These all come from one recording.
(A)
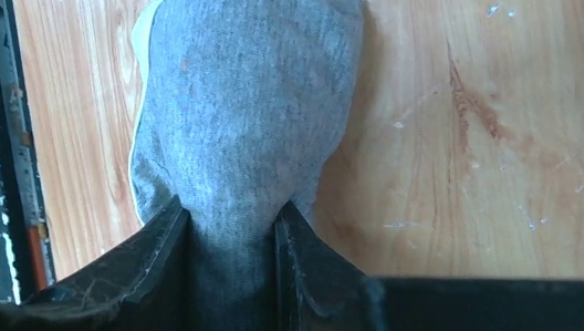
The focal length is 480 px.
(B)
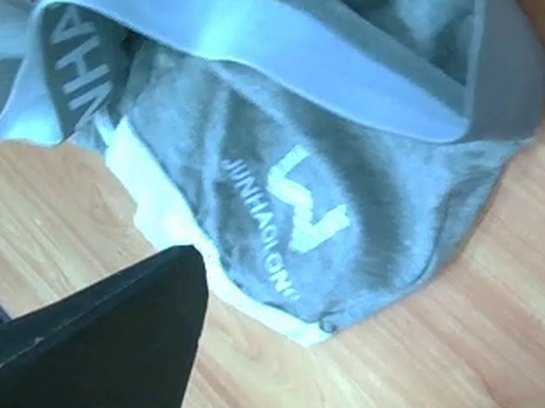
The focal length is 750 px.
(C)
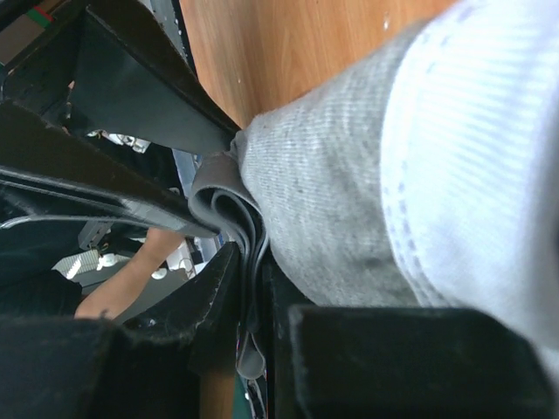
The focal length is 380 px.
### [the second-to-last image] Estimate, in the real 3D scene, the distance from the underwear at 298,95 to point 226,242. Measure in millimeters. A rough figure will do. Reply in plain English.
69 millimeters

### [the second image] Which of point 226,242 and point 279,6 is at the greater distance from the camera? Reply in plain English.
Looks like point 226,242.

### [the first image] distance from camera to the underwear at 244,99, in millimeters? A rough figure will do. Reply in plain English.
120 millimeters from the camera.

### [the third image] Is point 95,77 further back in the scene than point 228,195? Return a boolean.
true

